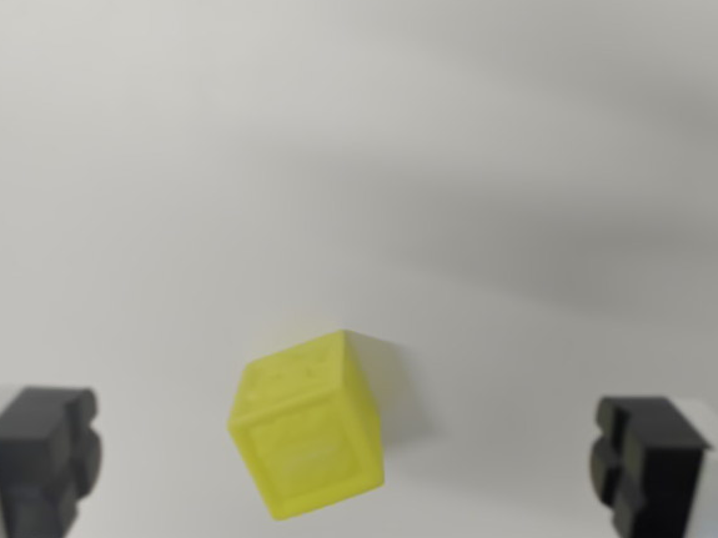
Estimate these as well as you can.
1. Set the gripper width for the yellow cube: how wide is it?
For the yellow cube, the width is 6.9 cm.
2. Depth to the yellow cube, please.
The yellow cube lies at roughly 27.6 cm from the camera.
